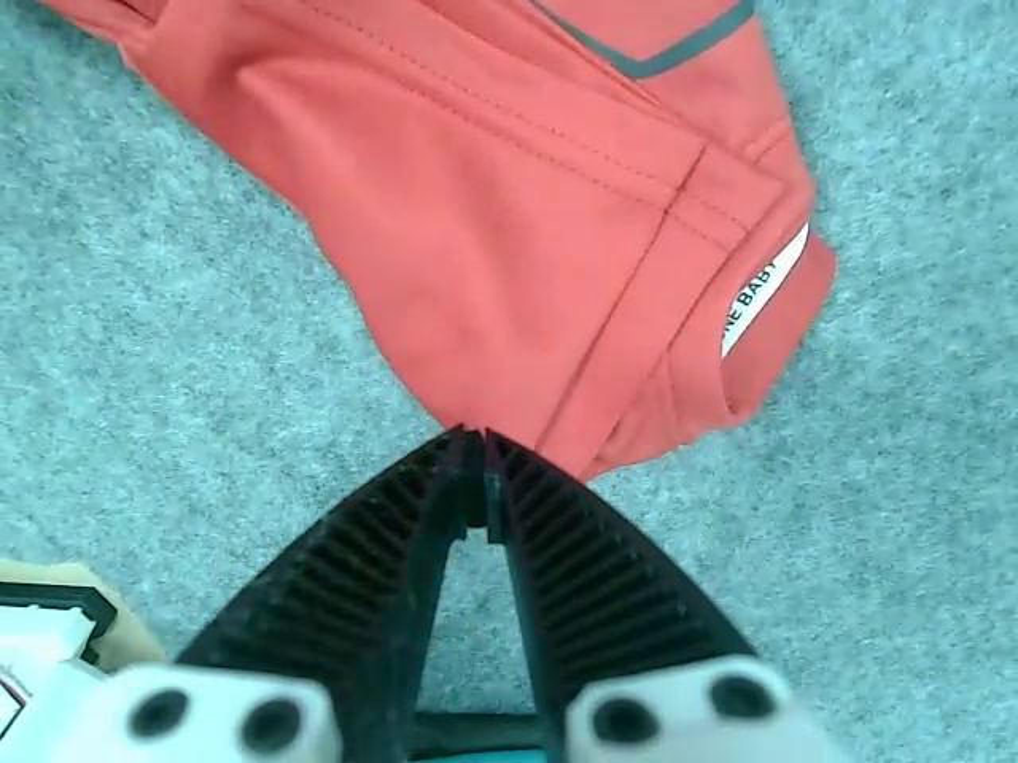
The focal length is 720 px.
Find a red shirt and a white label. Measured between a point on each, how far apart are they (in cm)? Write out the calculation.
Red shirt: pixel (525, 209), depth: about 18.2 cm
White label: pixel (762, 288), depth: about 18.8 cm
Offset in the image plane: about 6.5 cm
Depth offset = 18.8 - 18.2 = 0.6 cm
Straight-line distance = sqrt(offset in the image plane^2 + depth offset^2) = sqrt(6.5^2 + 0.6^2) = 6.5 cm
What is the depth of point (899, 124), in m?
0.177
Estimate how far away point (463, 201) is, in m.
0.182
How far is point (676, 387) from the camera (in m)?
0.197
